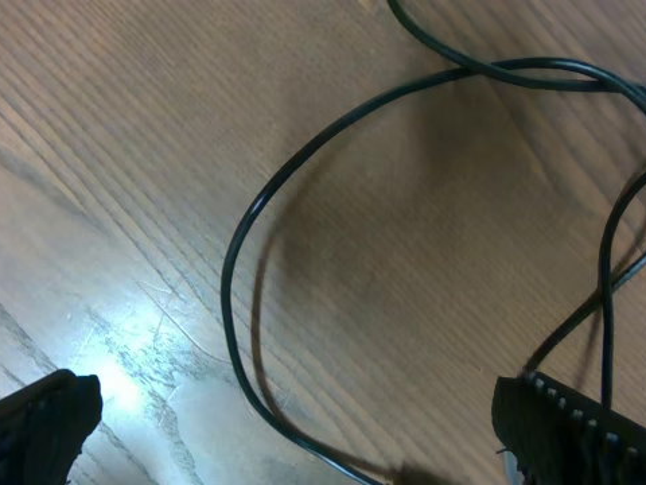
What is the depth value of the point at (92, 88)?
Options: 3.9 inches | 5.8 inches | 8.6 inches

8.6 inches

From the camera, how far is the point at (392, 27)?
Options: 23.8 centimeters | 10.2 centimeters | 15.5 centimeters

23.8 centimeters

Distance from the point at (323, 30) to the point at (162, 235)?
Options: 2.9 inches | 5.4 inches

5.4 inches

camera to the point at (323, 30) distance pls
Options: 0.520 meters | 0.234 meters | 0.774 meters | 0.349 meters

0.234 meters

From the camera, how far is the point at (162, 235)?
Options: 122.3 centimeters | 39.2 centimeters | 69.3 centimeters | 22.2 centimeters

22.2 centimeters

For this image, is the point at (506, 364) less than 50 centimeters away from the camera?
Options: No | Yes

Yes

